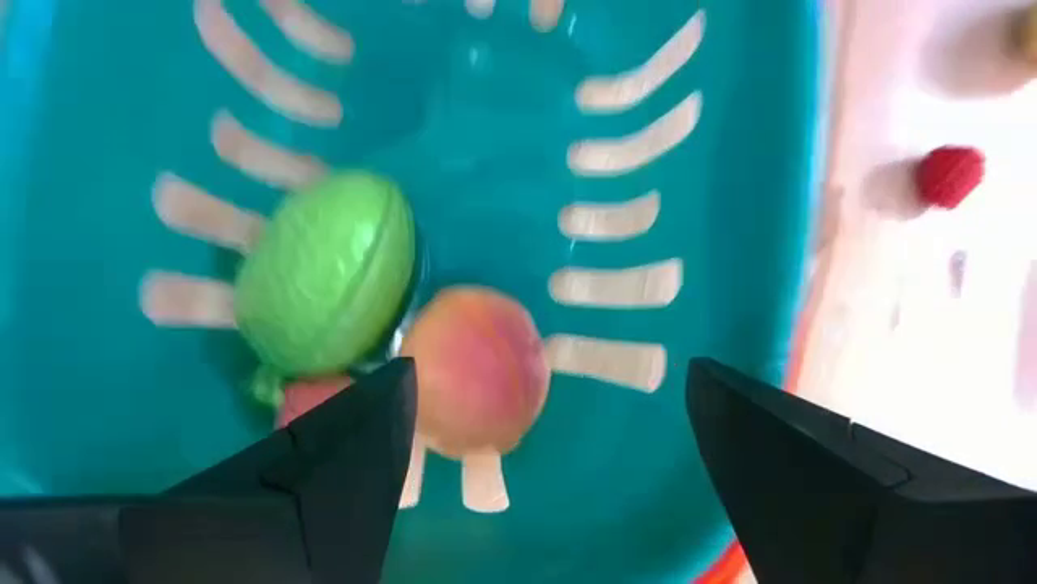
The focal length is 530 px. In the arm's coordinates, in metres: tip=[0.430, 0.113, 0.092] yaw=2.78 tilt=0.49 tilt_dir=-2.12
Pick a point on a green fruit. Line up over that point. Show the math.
Green fruit: at (329, 261)
Where the gripper would land: (530, 371)
Error right in the image ≈ -0.061 m
Error up in the image ≈ 0.031 m
Image right, in the arm's axes = (cos(yaw), sin(yaw)) = (cos(2.78), sin(2.78)) = (-0.935, 0.354)
Image up, in the arm's axes = (-sin(yaw), cos(yaw)) = (-0.354, -0.935)
Move = error right × image right + error up × image up = -0.061 × (-0.935, 0.354) + 0.031 × (-0.354, -0.935) = (0.046, -0.051) m
New position = tip + move = (0.430, 0.113) + (0.046, -0.051) = (0.476, 0.062) m
Length of the move = √(0.046² + (-0.051)²) = 0.069 m
Lined up before moving (within 0.02 m)? 0.069 ≥ 0.02, so no
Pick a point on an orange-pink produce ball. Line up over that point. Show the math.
Orange-pink produce ball: at (473, 343)
Where the gripper would land: (530, 371)
Error right in the image ≈ -0.018 m
Error up in the image ≈ 0.009 m
Image right, in the arm's axes = (cos(yaw), sin(yaw)) = (cos(2.78), sin(2.78)) = (-0.935, 0.354)
Image up, in the arm's axes = (-sin(yaw), cos(yaw)) = (-0.354, -0.935)
Move = error right × image right + error up × image up = -0.018 × (-0.935, 0.354) + 0.009 × (-0.354, -0.935) = (0.014, -0.015) m
New position = tip + move = (0.430, 0.113) + (0.014, -0.015) = (0.444, 0.098) m
Length of the move = √(0.014² + (-0.015)²) = 0.021 m
Lined up before moving (within 0.02 m)? 0.021 ≥ 0.02, so no
